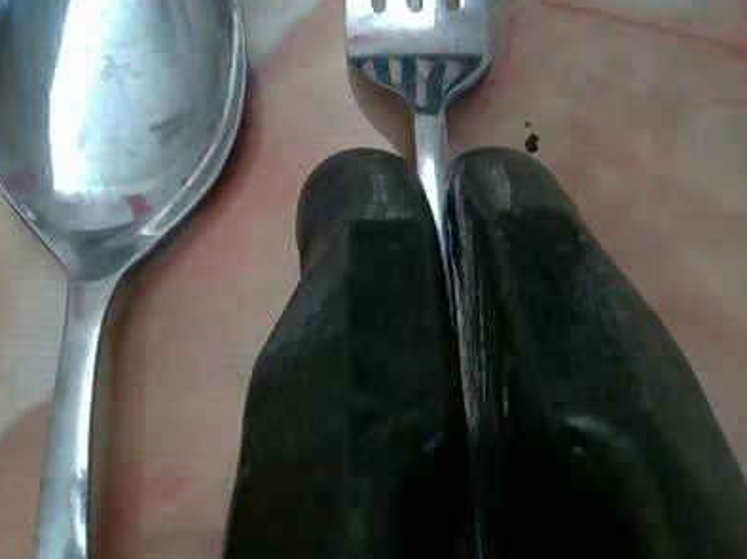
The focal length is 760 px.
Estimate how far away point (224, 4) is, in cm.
10.7
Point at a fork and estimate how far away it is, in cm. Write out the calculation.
Location: (425, 52)
Edges: (346, 31), (490, 31)
Span in the image = 490 - 346 = 144 px
Real span ≈ 2.3 cm
Distance = focal length · real span / span in the image = 760 · 2.3 / 144 = 12.1 cm
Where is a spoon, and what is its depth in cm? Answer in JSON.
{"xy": [112, 46], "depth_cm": 10.4}
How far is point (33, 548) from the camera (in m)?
0.081
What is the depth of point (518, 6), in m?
0.123
